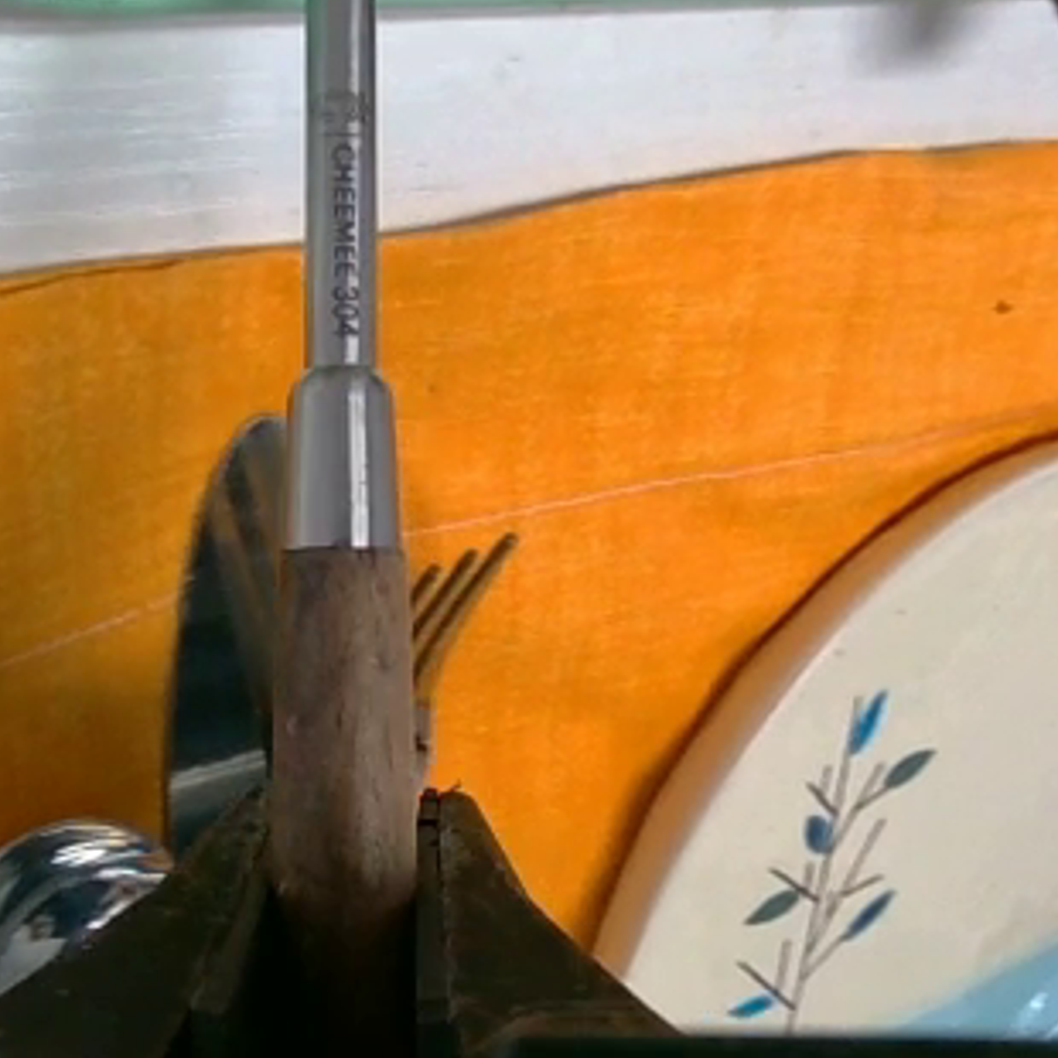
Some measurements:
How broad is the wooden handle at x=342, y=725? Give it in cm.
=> 1.1cm.
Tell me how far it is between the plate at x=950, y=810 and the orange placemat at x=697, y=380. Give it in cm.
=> 13.2cm.
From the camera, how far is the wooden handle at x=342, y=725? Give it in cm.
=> 10.7cm.
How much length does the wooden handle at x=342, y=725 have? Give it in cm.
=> 3.3cm.
